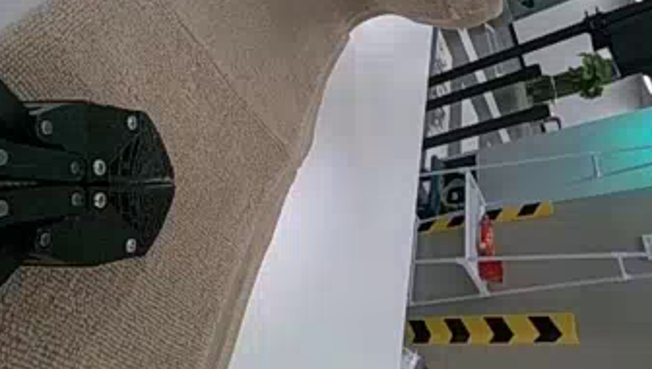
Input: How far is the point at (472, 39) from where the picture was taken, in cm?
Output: 613.4 centimeters
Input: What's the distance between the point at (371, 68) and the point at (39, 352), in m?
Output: 0.424 meters
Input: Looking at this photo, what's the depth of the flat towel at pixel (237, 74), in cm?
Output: 27.7 centimeters
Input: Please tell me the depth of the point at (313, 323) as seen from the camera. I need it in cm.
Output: 30.8 centimeters
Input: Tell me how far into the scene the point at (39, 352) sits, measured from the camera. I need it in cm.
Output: 16.8 centimeters
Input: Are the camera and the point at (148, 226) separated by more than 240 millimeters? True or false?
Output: False
